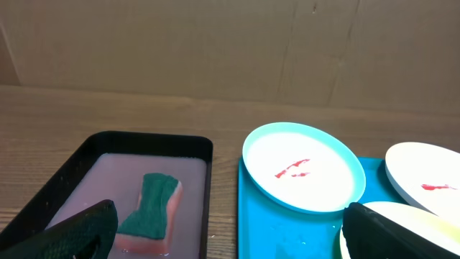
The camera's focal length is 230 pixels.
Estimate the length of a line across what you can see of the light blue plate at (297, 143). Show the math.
Physical span ≈ 17.9 cm
Opposite edges: (243, 146), (364, 191)
Apparent span = sqrt((364 - 243)^2 + (191 - 146)^2) = 129 px
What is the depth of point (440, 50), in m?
0.567
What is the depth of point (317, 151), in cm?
40.1
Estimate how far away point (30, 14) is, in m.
0.516
